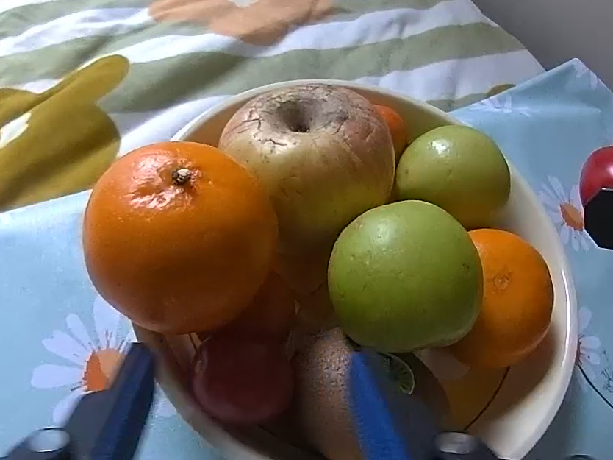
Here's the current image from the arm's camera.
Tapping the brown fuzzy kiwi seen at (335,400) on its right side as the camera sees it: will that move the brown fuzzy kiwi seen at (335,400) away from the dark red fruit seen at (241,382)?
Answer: No
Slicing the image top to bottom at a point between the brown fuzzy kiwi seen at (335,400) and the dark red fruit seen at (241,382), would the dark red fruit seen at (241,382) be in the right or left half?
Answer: Left
